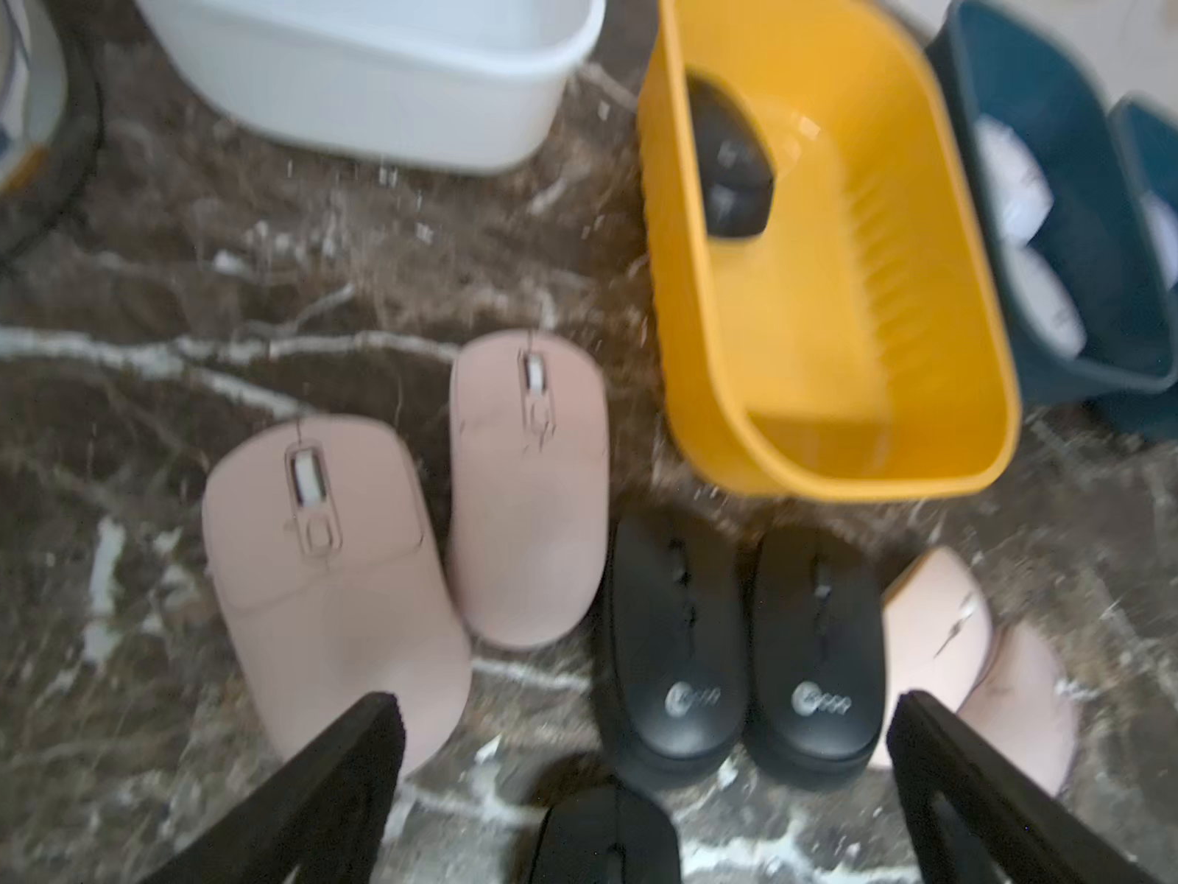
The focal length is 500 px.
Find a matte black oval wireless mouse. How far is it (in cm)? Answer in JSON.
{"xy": [607, 839], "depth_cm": 16.5}
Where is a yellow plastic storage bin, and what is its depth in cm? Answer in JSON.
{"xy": [843, 384], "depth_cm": 27.5}
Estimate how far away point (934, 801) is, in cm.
8.2
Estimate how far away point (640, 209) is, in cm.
25.4
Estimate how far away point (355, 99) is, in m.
0.175
